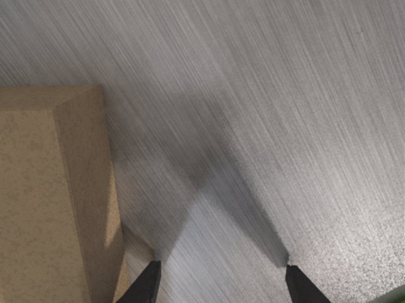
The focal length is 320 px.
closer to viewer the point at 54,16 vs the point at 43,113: the point at 43,113
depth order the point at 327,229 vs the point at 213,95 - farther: the point at 327,229
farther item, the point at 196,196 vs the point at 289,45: the point at 196,196
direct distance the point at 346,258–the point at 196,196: 9 centimetres
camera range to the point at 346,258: 17 centimetres
